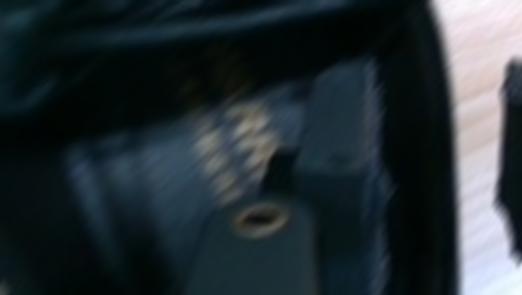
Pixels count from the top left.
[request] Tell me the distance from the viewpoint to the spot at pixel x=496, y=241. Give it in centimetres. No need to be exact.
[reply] 20 cm.
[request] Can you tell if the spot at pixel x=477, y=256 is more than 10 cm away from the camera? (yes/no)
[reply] Yes.
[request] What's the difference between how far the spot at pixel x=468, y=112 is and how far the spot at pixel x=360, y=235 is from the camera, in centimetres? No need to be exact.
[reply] 11 cm.
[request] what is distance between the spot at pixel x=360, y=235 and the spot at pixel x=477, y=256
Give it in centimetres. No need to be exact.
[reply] 14 cm.
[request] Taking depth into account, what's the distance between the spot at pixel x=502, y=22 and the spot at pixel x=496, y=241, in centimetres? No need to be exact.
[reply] 7 cm.
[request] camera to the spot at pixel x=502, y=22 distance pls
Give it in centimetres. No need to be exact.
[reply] 19 cm.
